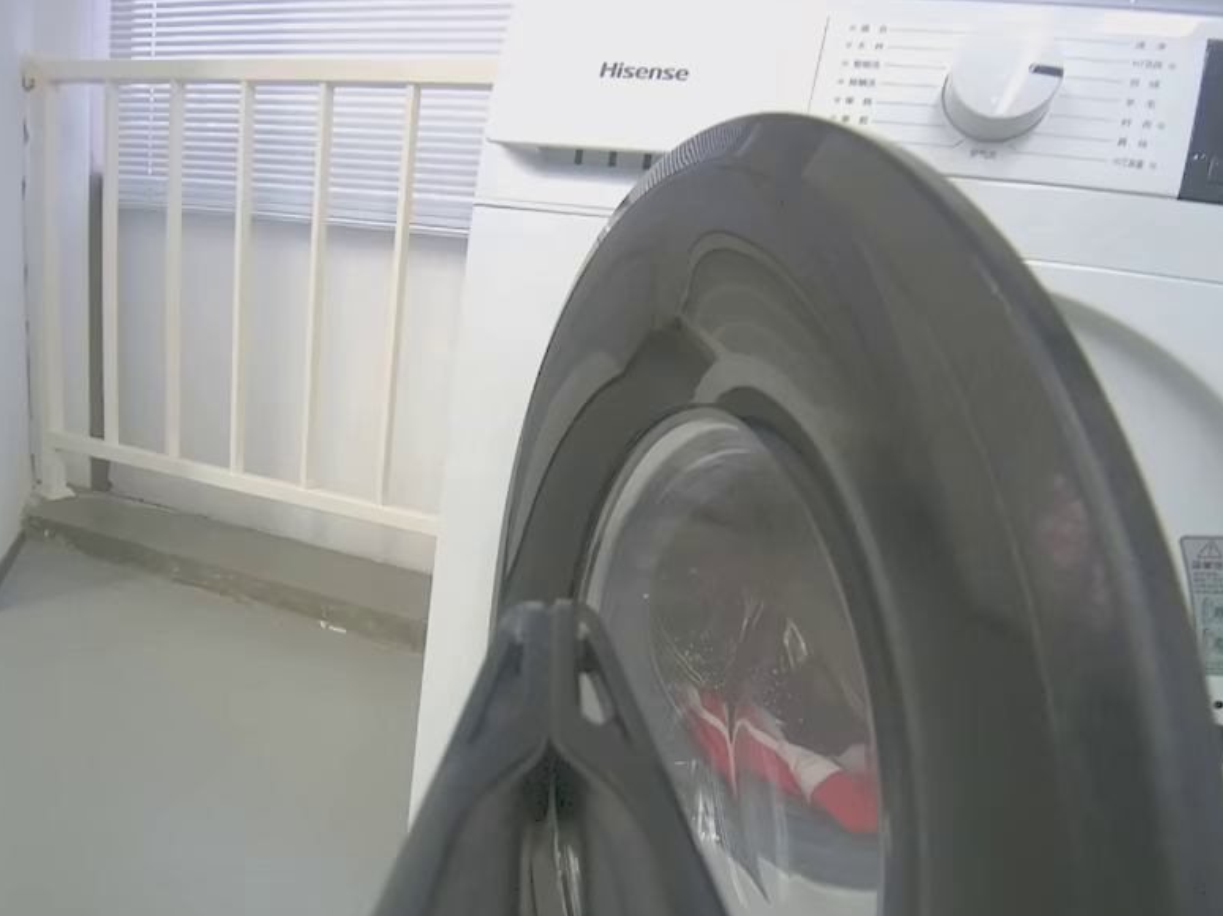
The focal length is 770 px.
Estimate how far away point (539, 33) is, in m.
0.45
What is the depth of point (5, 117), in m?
1.31
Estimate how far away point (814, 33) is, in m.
0.40
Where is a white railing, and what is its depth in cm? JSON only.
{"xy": [52, 71], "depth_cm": 134.0}
